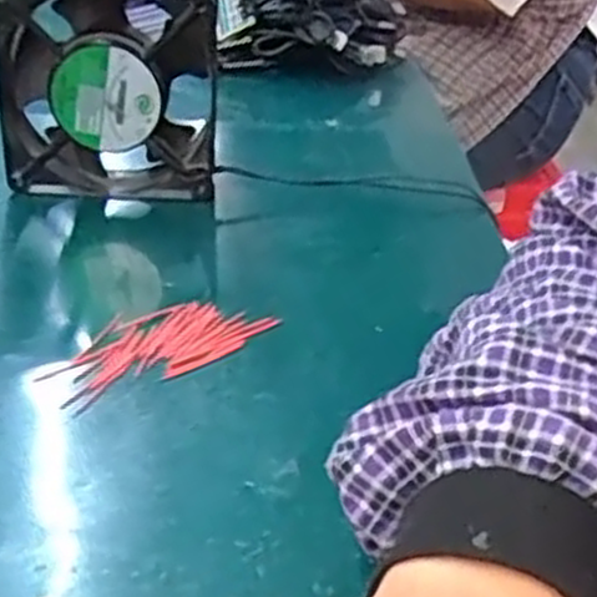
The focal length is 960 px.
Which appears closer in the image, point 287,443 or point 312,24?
point 287,443

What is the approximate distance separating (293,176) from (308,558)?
1.013 feet

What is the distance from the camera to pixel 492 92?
1144mm

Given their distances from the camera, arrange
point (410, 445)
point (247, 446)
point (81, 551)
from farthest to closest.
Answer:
point (247, 446), point (81, 551), point (410, 445)

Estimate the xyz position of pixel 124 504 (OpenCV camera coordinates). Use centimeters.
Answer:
(-6.3, 7.5, 34.2)

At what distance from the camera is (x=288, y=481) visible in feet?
1.169

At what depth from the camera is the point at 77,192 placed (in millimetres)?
567

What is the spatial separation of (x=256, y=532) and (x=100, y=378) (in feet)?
0.361

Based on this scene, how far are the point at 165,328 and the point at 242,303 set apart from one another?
0.145 feet

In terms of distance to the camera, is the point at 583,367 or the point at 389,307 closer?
the point at 583,367

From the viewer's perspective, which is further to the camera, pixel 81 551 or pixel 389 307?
pixel 389 307

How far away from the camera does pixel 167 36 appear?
515mm

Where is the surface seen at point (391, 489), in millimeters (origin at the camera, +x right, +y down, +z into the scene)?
(28, 57, 285)

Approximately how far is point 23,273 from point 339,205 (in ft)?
0.615

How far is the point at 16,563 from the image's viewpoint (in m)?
0.316

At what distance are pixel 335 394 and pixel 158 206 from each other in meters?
0.207

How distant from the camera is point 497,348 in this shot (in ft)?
0.980

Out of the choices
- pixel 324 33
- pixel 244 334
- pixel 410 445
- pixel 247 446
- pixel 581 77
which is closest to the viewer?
pixel 410 445

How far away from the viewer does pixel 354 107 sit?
0.758m

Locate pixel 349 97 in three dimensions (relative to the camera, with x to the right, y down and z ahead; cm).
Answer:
(3.9, -15.5, 75.1)

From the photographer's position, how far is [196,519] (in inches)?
13.31

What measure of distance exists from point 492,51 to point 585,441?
0.945 metres

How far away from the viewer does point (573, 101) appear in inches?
47.41
